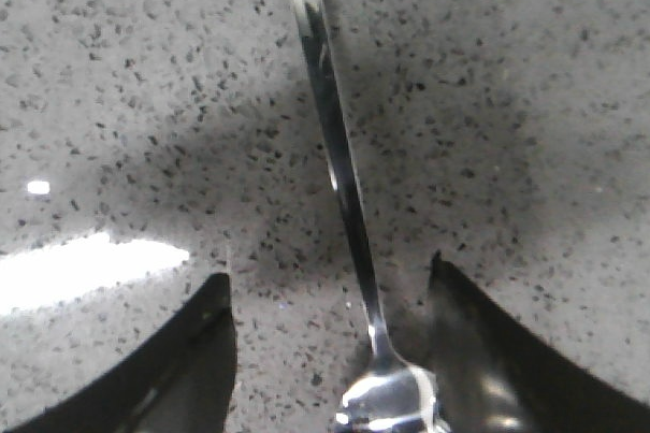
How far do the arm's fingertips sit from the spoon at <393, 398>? around 5.5 centimetres
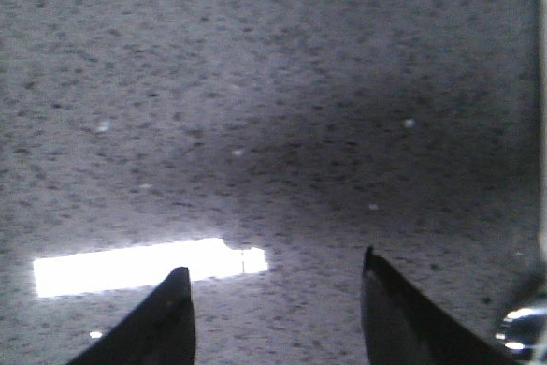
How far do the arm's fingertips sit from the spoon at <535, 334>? around 14.2 centimetres
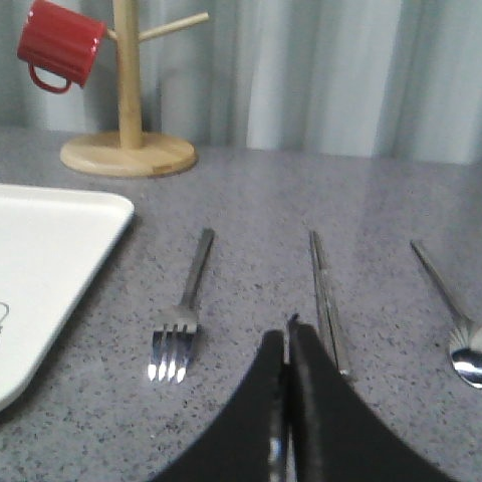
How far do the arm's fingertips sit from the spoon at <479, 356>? around 22.4 centimetres
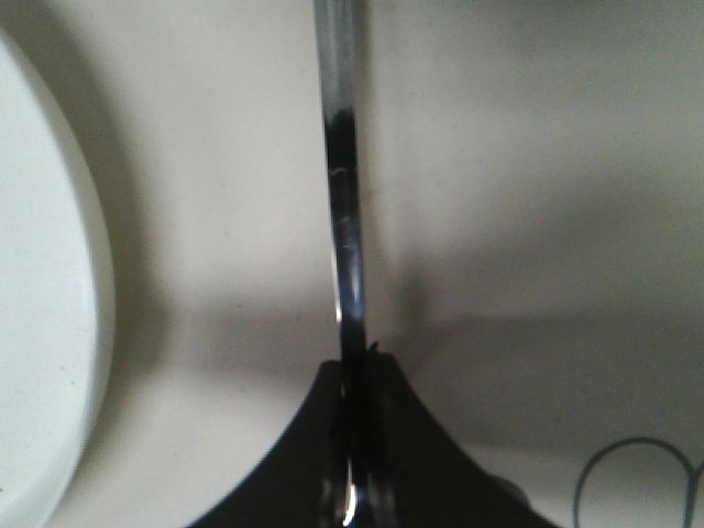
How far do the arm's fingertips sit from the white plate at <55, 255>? around 8.3 centimetres
